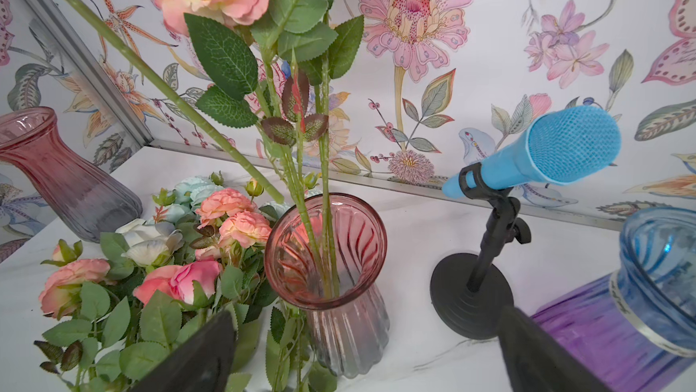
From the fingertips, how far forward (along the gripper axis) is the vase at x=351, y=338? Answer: 0.106 metres.
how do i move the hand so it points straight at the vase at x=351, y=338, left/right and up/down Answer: 0.015 metres left, 0.160 metres down.
